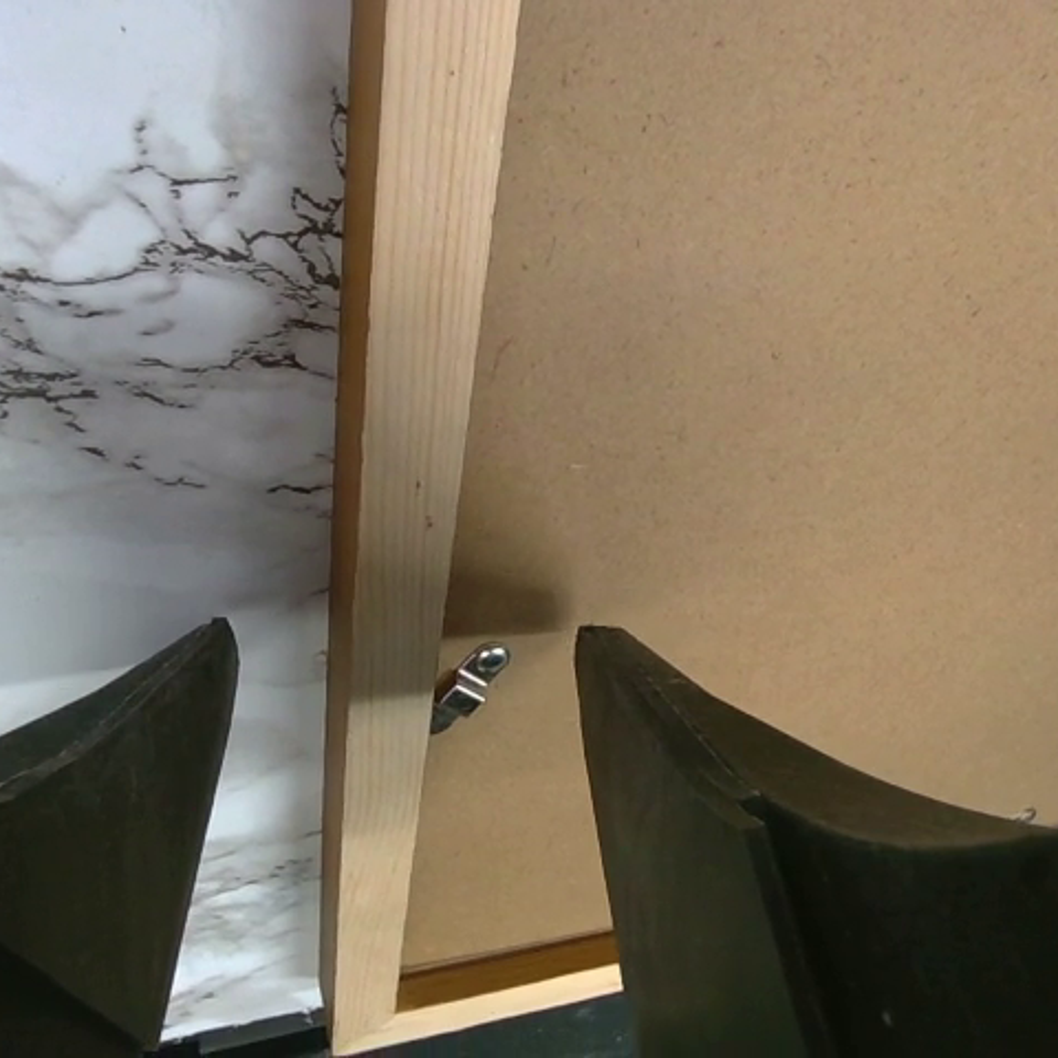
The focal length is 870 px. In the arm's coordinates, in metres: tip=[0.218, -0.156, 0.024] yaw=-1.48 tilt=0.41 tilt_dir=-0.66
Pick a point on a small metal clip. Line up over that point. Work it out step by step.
Small metal clip: at (459, 693)
Going straight down, the gripper lands at: (412, 648)
Gap right in the picture ≈ 0.010 m
Gap up in the picture ≈ -0.018 m
Picture right, in the arm's axes = (cos(yaw), sin(yaw)) = (cos(-1.48), sin(-1.48)) = (0.091, -0.996)
Picture up, in the arm's axes = (-sin(yaw), cos(yaw)) = (0.996, 0.091)
Move = gap right × picture right + gap up × picture up = 0.010 × (0.091, -0.996) + (-0.018) × (0.996, 0.091) = (-0.017, -0.012) m
New position = tip + move = (0.218, -0.156) + (-0.017, -0.012) = (0.201, -0.168) m
Length of the move = √((-0.017)² + (-0.012)²) = 0.021 m
Lined up to begin with (within 0.02 m)? 0.021 ≥ 0.02, so no
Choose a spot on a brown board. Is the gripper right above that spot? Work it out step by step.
Brown board: at (807, 430)
Going straight down, the gripper lands at: (412, 648)
Gap right in the picture ≈ 0.079 m
Gap up in the picture ≈ 0.027 m
Picture right, in the arm's axes = (cos(yaw), sin(yaw)) = (cos(-1.48), sin(-1.48)) = (0.091, -0.996)
Picture up, in the arm's axes = (-sin(yaw), cos(yaw)) = (0.996, 0.091)
Move = gap right × picture right + gap up × picture up = 0.079 × (0.091, -0.996) + 0.027 × (0.996, 0.091) = (0.034, -0.076) m
New position = tip + move = (0.218, -0.156) + (0.034, -0.076) = (0.252, -0.232) m
Length of the move = √(0.034² + (-0.076)²) = 0.083 m
Lined up (within 0.02 m)? 0.083 ≥ 0.02, so no
